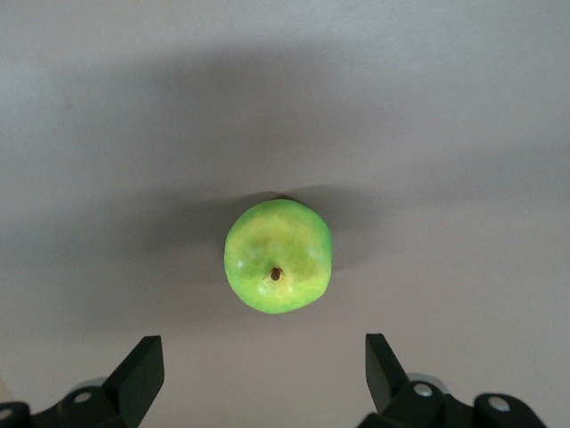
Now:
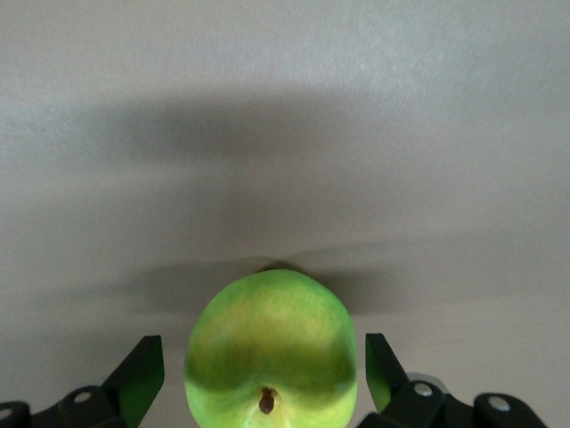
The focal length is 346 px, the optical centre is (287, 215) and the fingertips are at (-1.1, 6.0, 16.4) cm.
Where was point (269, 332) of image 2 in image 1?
[277, 232]
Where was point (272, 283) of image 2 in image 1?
[277, 205]
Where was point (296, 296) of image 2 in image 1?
[292, 212]
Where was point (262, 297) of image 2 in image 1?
[271, 212]
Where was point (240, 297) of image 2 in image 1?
[258, 213]
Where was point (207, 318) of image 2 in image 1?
[237, 226]
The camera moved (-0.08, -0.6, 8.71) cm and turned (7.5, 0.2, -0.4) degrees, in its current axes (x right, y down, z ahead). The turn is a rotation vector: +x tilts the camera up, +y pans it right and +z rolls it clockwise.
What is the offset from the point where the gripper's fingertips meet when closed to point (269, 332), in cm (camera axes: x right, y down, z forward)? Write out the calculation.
Match in image 1: (277, 232)
Lens distortion: small
Corrected for the turn = (277, 232) rotated by (-7.5, -0.2, 0.4) degrees = (275, 278)
Shift in y = 278 − 332 = -54 px
Pixels from centre = 278 − 215 = 63 px
Depth = (focal length × move down − pixels from centre × move ahead) ÷ shift = (346 × (-0.6) − 63 × 8.71) ÷ (-54) = (-207.6 − 548.73) ÷ (-54) = -756.33 ÷ (-54) = 14.0 cm
Right of the camera = (x − centre x) × depth ÷ focal length = (269 − 287) × 14.0 ÷ 346 = -0.7 cm
Down from the camera = (y − centre y) × depth ÷ focal length = (332 − 215) × 14.0 ÷ 346 = 4.7 cm
Offset = (right, down, depth) − fingertips = (-0.7, 4.7, 14.0) − (-1.1, 6.0, 16.4) = (0.4, -1.3, -2.4) cm
Would closing now pinch that exact spot? maybe
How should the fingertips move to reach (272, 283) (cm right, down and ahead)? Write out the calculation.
Match in image 1: (277, 205)
Lens distortion: small
Corrected for the turn = (277, 205) rotated by (-7.5, -0.2, 0.4) degrees = (276, 250)
Shift in y = 250 − 283 = -33 px
Pixels from centre = 250 − 215 = 35 px
Depth = (focal length × move down − pixels from centre × move ahead) ÷ shift = (346 × (-0.6) − 35 × 8.71) ÷ (-33) = (-207.6 − 304.85) ÷ (-33) = -512.45 ÷ (-33) = 15.5 cm
Right of the camera = (x − centre x) × depth ÷ focal length = (272 − 287) × 15.5 ÷ 346 = -0.7 cm
Down from the camera = (y − centre y) × depth ÷ focal length = (283 − 215) × 15.5 ÷ 346 = 3.0 cm
Offset = (right, down, depth) − fingertips = (-0.7, 3.0, 15.5) − (-1.1, 6.0, 16.4) = (0.4, -3.0, -0.9) cm
Would closing now pinch that exact spot? no
